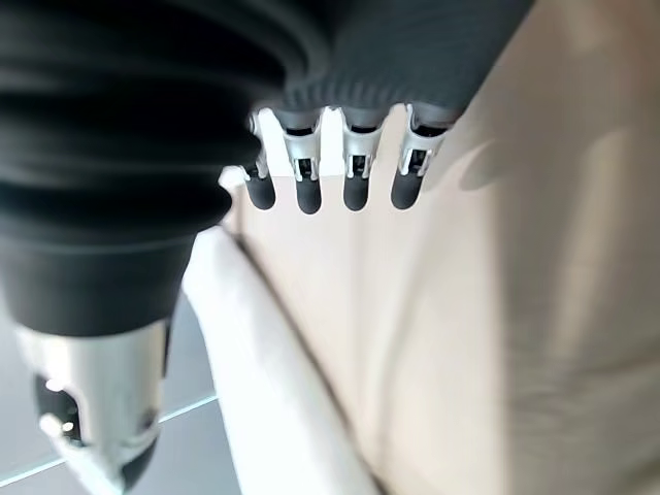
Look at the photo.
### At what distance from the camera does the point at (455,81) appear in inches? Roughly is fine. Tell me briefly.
Looking through the camera, the point at (455,81) is about 3 inches away.

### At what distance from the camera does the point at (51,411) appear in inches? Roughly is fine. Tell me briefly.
Looking through the camera, the point at (51,411) is about 3 inches away.

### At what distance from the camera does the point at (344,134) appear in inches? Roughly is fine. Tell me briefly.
Looking through the camera, the point at (344,134) is about 5 inches away.

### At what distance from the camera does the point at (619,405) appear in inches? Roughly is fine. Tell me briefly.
Looking through the camera, the point at (619,405) is about 5 inches away.

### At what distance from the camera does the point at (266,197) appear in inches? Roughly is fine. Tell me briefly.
Looking through the camera, the point at (266,197) is about 6 inches away.

